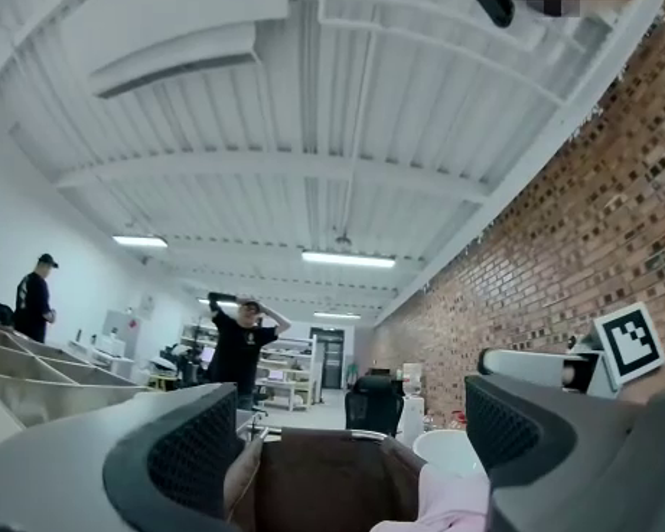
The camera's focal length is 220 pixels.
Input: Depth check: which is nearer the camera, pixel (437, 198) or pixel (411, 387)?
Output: pixel (437, 198)
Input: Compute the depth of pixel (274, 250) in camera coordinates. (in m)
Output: 3.42 metres
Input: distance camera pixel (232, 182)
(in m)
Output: 2.25 metres
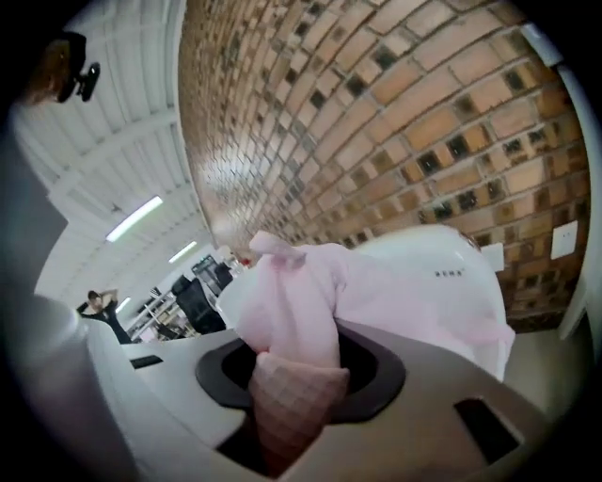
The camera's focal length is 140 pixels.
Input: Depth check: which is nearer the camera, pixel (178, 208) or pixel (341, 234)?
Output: pixel (341, 234)
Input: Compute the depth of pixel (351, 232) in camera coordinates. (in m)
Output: 0.53 metres
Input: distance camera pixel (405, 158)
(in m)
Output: 0.26 metres
